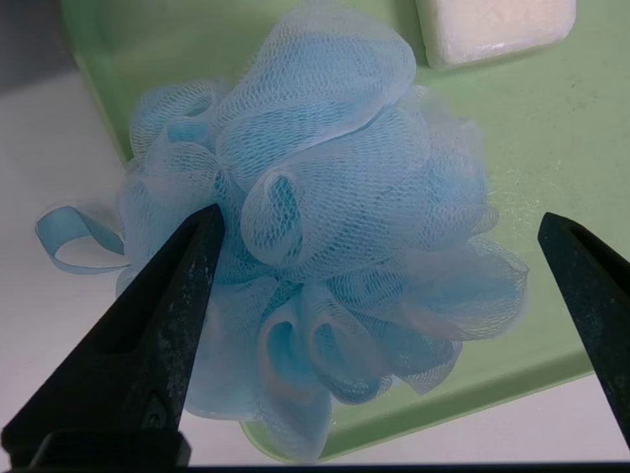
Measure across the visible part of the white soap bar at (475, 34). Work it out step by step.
Physical span ≈ 5.9 cm
Endpoints: (422, 34), (567, 34)
Span in the image = 567 − 422 = 145 px
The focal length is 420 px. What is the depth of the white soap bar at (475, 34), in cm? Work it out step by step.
Depth = focal length × physical span ÷ span in the image = 420 × 5.9 ÷ 145 = 17.1 cm
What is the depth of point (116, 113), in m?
0.193
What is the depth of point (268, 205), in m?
0.098
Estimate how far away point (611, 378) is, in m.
0.091
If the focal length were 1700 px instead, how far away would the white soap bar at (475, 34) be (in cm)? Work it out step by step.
Depth = focal length × physical span ÷ span in the image = 1700 × 5.9 ÷ 145 = 69.2 cm
